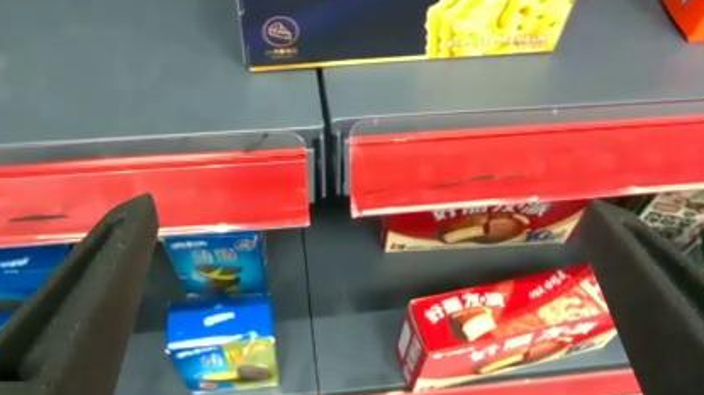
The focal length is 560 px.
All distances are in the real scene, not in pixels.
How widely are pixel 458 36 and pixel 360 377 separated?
42.4 centimetres

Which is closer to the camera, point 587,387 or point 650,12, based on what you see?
point 650,12

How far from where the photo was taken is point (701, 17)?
29.3 centimetres

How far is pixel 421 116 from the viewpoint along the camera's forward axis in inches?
10.29

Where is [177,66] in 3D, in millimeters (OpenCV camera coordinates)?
(-88, -65, 277)

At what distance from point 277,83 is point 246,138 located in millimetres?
37

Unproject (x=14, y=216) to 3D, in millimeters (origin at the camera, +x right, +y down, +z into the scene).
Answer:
(-155, 8, 248)

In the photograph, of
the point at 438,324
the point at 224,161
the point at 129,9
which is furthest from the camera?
the point at 438,324

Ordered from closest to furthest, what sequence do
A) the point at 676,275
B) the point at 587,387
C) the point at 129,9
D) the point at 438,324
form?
1. the point at 676,275
2. the point at 129,9
3. the point at 438,324
4. the point at 587,387

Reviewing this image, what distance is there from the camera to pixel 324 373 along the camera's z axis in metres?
0.596

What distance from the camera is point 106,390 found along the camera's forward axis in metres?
0.091

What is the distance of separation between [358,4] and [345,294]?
455 millimetres

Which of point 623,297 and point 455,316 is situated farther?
point 455,316

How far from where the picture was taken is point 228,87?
0.270 meters

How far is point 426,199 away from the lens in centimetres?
26.8

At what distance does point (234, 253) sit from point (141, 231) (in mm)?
475

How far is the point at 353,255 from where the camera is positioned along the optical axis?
2.278 ft

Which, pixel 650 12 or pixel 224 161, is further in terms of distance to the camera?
pixel 650 12

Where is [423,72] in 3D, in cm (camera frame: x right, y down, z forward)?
(3.5, -6.2, 28.0)

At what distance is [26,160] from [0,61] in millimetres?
67

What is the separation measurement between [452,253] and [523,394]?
0.186 metres

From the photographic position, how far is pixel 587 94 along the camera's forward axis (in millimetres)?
274

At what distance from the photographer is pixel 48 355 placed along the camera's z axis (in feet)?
0.256
